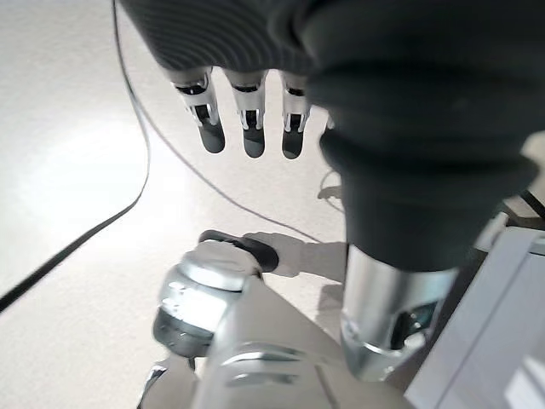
Where along the depth axis is point (280, 229), counting from the camera? Answer: 27.1 in
Where along the depth axis is point (64, 360), counting from the camera? Answer: 23.5 in
Where along the depth axis is point (116, 75), counting from the camera? Answer: 23.7 in
Where along the depth axis is point (23, 62), counting from the camera? Answer: 23.1 in
Where along the depth axis is point (329, 187), counting from the camera? Answer: 27.6 in
Where along the depth axis is point (20, 268), counting from the camera? Answer: 22.6 in
How far are point (64, 360) and point (23, 62) from each other? Answer: 26.7 in
